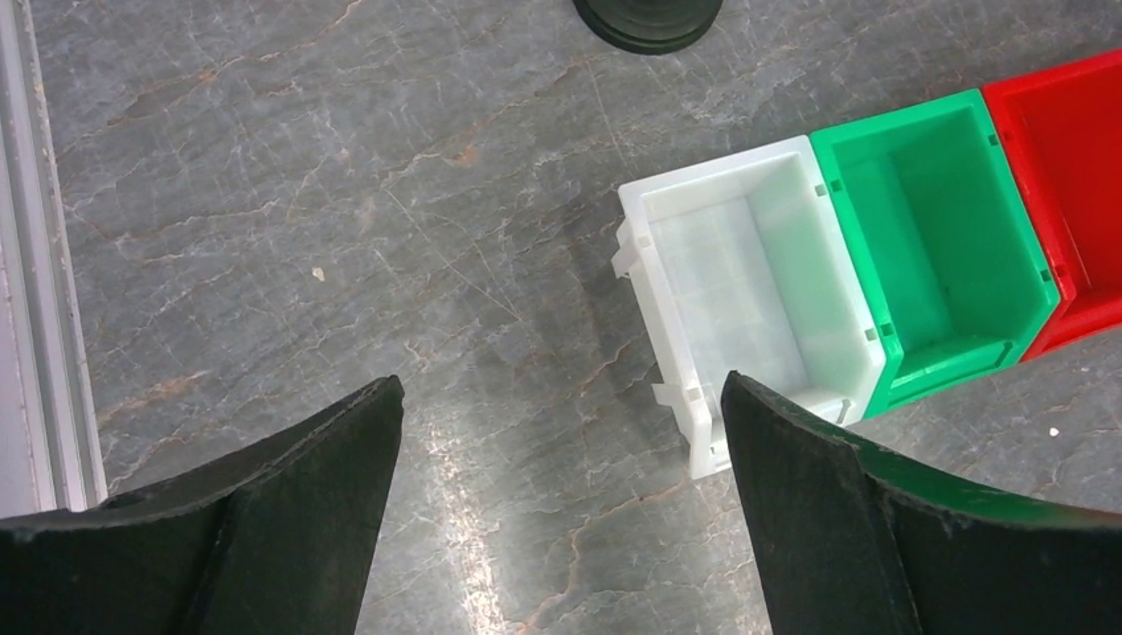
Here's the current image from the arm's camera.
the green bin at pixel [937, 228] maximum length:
18.2cm
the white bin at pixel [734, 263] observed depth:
40.3cm
